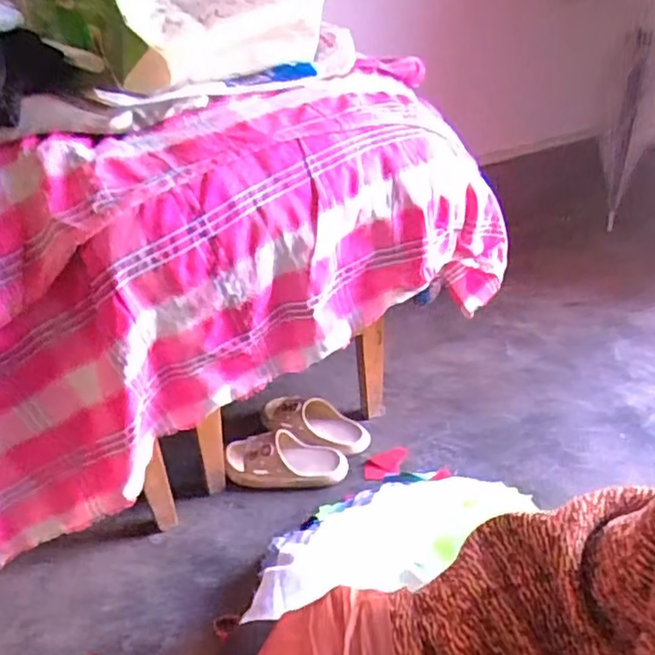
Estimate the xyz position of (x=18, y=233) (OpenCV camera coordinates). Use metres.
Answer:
(-0.359, -0.109, 0.750)

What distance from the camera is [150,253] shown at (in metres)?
0.756

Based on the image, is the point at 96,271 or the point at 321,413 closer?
the point at 96,271

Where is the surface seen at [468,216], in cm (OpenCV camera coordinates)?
(22.5, -17.8, 103.1)

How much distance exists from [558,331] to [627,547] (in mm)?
1261

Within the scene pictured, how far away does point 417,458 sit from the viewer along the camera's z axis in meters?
1.192

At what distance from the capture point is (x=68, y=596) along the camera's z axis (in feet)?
3.215

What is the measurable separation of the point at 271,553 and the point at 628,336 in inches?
38.99

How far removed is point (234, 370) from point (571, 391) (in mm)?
773

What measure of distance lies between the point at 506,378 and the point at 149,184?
869 mm

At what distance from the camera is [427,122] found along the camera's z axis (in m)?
0.985

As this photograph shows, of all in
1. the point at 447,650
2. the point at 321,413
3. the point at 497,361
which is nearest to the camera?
the point at 447,650

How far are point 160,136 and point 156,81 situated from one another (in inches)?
4.53

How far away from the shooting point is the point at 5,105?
0.756 meters

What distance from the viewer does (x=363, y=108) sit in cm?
93.0

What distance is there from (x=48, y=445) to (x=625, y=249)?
1.549 metres

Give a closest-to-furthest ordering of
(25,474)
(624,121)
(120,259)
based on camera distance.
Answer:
(120,259)
(25,474)
(624,121)

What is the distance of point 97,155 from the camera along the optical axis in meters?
0.794

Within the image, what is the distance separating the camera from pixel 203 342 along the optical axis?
0.847 meters

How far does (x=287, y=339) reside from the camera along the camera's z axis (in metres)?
0.896

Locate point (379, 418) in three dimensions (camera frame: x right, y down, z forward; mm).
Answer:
(103, 178, 1264)

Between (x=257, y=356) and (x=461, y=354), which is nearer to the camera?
(x=257, y=356)

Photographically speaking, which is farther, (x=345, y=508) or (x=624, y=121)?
(x=624, y=121)
